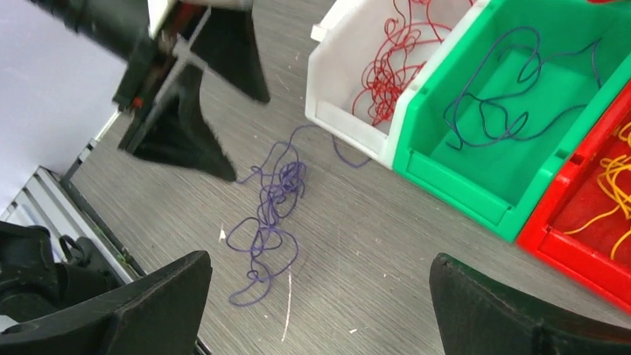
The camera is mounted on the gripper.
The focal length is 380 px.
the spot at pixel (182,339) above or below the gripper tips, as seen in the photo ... below
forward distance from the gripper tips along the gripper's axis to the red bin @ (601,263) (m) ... 0.052
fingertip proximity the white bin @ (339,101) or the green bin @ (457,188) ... green bin
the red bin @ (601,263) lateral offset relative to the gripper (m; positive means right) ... 0.186
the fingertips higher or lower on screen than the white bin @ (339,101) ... lower
